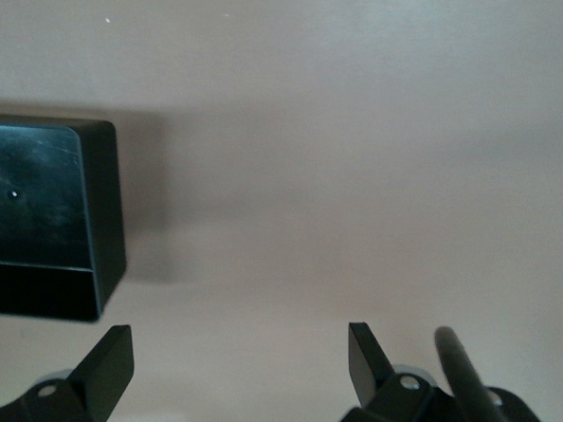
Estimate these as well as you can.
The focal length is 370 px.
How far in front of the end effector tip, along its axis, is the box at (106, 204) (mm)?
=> About 288 millimetres.
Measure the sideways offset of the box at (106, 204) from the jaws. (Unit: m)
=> 0.180 metres to the left or so.
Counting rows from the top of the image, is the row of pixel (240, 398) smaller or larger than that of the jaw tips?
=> The row number is larger for pixel (240, 398).
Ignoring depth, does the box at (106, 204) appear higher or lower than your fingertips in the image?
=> The box at (106, 204) is higher in the image.
